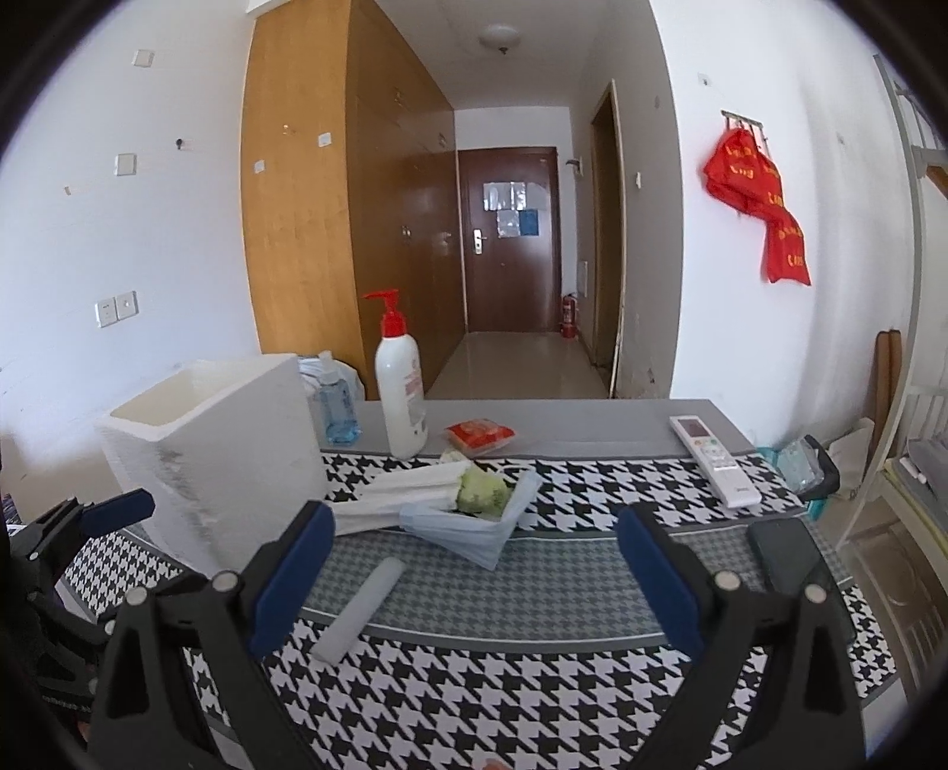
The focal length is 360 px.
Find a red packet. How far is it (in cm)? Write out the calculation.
Pixel: (480, 436)
Edge pixels: (452, 446), (501, 425)
Size in pixels = √((501 - 452)² + (446 - 425)²) = 53 px
True size ≈ 6.5 cm
Depth = focal length · true size / size in pixels = 360 · 6.5 / 53 = 44.2 cm
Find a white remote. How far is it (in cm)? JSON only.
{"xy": [714, 459], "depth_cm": 35.1}
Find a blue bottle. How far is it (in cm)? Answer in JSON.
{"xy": [335, 409], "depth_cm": 45.7}
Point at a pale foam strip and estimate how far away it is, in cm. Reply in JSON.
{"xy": [360, 608], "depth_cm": 23.4}
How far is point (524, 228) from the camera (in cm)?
343.6
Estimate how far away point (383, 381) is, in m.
0.394
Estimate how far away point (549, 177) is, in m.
3.161
